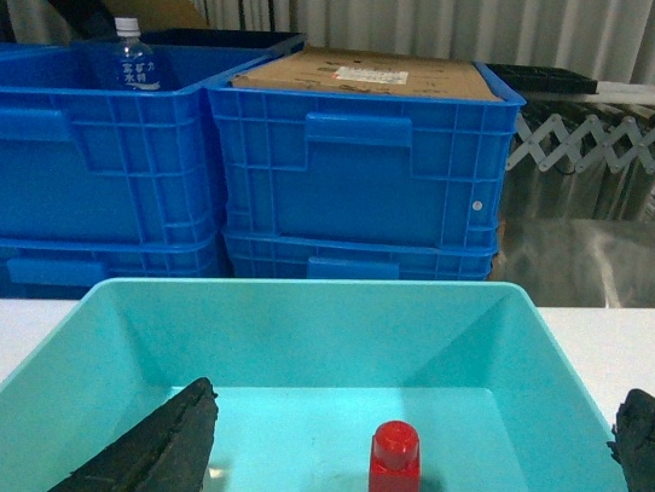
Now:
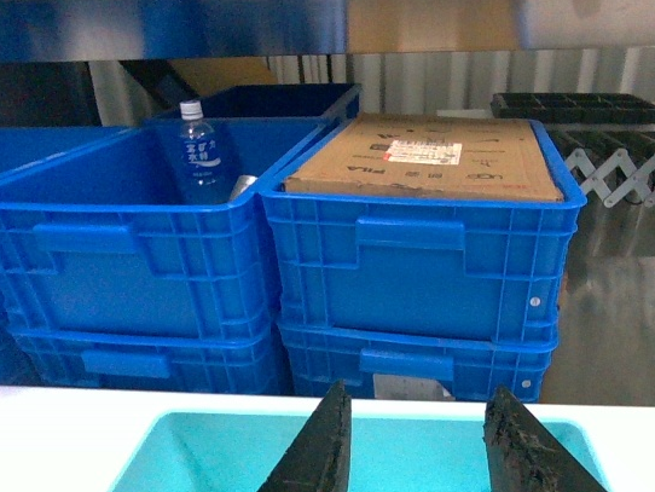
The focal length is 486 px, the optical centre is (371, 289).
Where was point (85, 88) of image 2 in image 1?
[0, 14]
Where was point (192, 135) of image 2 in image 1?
[129, 54]
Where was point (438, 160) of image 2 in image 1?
[385, 80]
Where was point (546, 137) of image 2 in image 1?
[487, 69]
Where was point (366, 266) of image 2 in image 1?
[315, 168]
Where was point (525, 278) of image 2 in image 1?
[468, 179]
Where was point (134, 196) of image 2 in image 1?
hidden
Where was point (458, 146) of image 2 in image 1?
[405, 73]
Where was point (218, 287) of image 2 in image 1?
[160, 184]
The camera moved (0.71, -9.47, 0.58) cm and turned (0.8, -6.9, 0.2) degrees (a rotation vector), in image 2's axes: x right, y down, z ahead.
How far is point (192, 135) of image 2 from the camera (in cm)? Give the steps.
Same point in image 1: (129, 54)
Lens distortion: small
Without the rotation = (129, 54) rotated by (-0.8, 6.9, -0.2) degrees = (199, 74)
Parallax in y = 74 - 135 = -61 px
Pixels from centre = 74 - 289 = -215 px
Depth = (focal length × move down - pixels from centre × move ahead) / parallax = (486 × (-9.47) - (-215) × 0.58) / (-61) = (-4602.42 - (-124.7)) / (-61) = -4477.72 / (-61) = 73.4 cm
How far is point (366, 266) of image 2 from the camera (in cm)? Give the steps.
Same point in image 1: (315, 168)
Lens distortion: small
Without the rotation = (315, 168) rotated by (-0.8, 6.9, -0.2) degrees = (373, 176)
Parallax in y = 176 - 266 = -90 px
Pixels from centre = 176 - 289 = -113 px
Depth = (focal length × move down - pixels from centre × move ahead) / parallax = (486 × (-9.47) - (-113) × 0.58) / (-90) = (-4602.42 - (-65.54)) / (-90) = -4536.88 / (-90) = 50.4 cm
